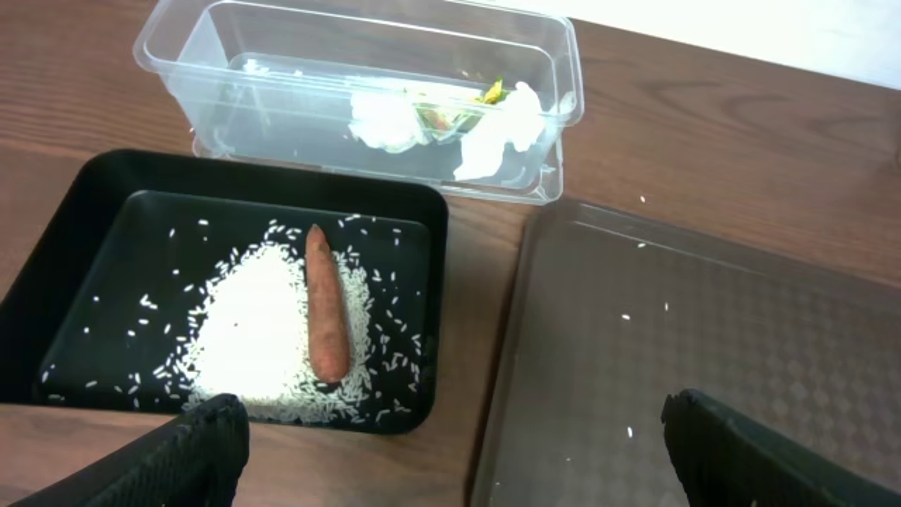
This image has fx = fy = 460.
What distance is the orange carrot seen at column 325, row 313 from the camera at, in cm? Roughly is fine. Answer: 31 cm
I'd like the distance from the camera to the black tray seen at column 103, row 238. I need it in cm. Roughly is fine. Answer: 34 cm
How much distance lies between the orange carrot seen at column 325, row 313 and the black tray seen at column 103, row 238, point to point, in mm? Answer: 187 mm
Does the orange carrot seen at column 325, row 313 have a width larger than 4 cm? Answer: no
